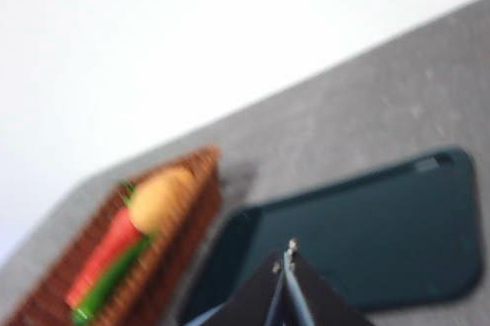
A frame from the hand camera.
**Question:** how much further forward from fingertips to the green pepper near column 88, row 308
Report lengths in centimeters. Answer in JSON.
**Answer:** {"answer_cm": 26.2}

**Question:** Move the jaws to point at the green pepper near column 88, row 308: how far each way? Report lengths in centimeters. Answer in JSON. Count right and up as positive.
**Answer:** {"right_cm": -19.3, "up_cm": -21.0}

